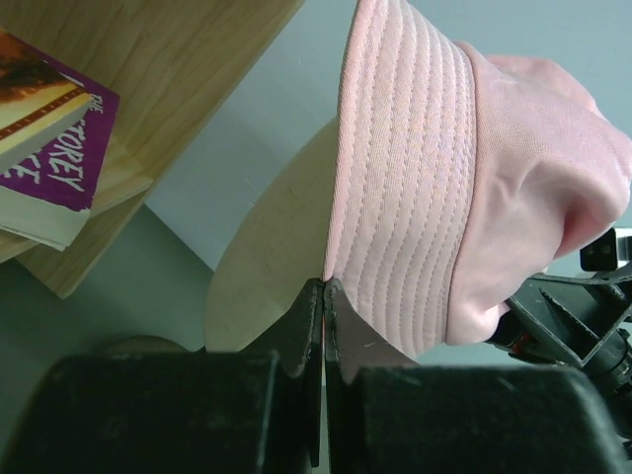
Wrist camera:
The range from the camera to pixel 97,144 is 0.239 m.
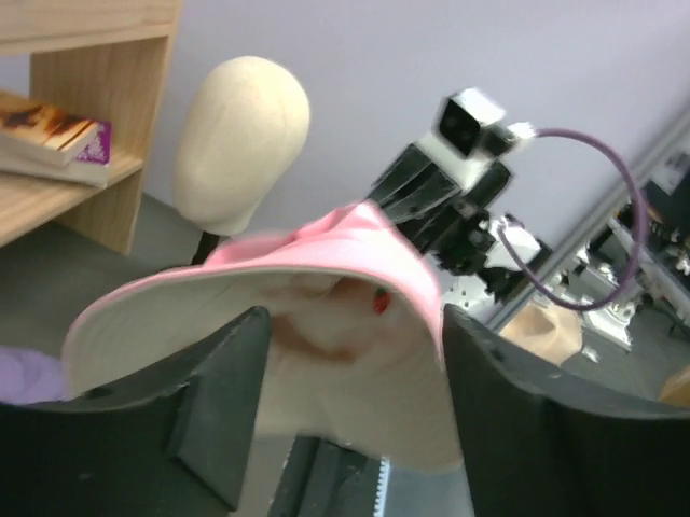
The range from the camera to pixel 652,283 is 0.872 m.
